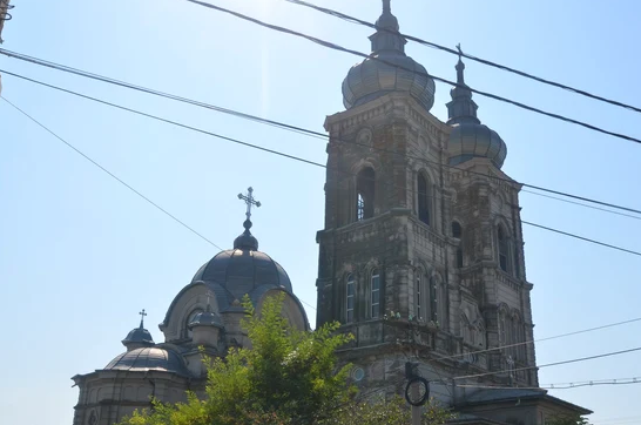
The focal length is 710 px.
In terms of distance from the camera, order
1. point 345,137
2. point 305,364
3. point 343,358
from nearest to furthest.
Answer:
point 305,364
point 343,358
point 345,137

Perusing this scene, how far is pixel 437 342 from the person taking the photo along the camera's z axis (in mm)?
31613

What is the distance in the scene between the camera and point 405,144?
33.5 metres

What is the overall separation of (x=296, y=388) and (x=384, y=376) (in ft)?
33.1

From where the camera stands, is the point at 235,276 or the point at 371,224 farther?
the point at 235,276

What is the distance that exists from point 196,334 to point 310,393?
2130 centimetres

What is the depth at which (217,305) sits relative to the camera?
43.1m

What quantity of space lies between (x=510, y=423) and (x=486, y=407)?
5.01 feet

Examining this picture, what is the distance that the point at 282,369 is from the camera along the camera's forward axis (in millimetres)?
19795

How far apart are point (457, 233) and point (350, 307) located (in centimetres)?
1219

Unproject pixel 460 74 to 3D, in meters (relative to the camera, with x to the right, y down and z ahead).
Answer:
(9.89, -9.71, 50.19)

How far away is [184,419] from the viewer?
1940cm

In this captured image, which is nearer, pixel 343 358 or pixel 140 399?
pixel 343 358

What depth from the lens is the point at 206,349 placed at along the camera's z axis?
3889cm

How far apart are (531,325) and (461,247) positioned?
612cm

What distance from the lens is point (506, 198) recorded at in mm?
44367

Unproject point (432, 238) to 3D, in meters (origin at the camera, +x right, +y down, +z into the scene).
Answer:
(5.38, 1.27, 34.01)

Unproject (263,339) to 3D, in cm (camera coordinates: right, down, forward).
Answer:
(-162, 364, 2029)

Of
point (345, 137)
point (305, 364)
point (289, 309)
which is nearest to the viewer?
point (305, 364)

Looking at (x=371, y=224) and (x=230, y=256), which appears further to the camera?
(x=230, y=256)

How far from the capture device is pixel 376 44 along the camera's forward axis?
3856 cm

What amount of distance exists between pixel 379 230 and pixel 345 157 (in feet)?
16.8

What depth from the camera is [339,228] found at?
34.5 metres
